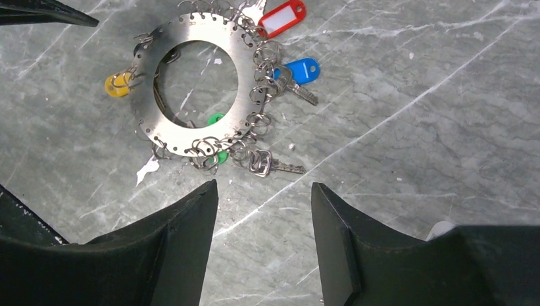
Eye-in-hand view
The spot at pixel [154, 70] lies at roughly 285 mm from the camera.
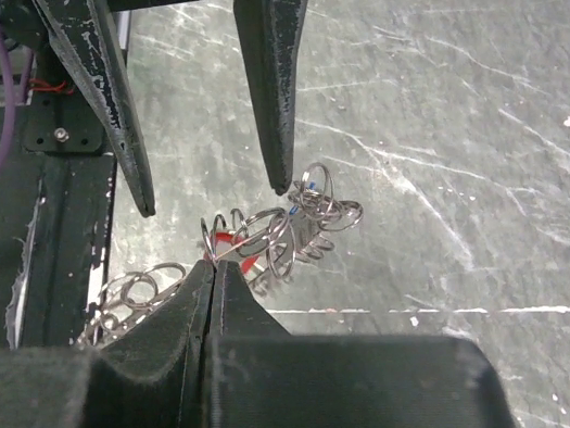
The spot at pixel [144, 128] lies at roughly 430 mm from the camera.
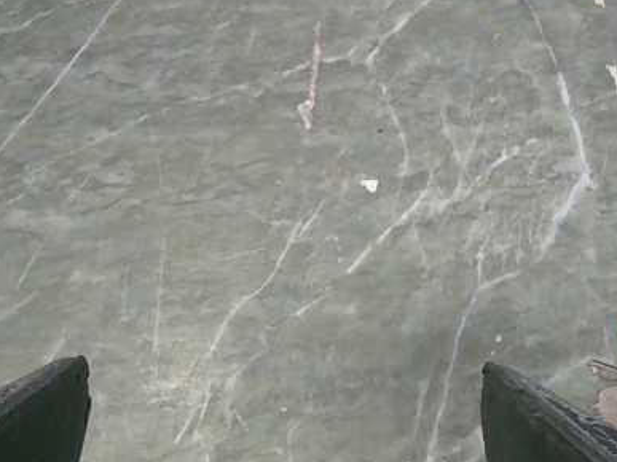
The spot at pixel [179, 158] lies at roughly 497 mm from the camera.
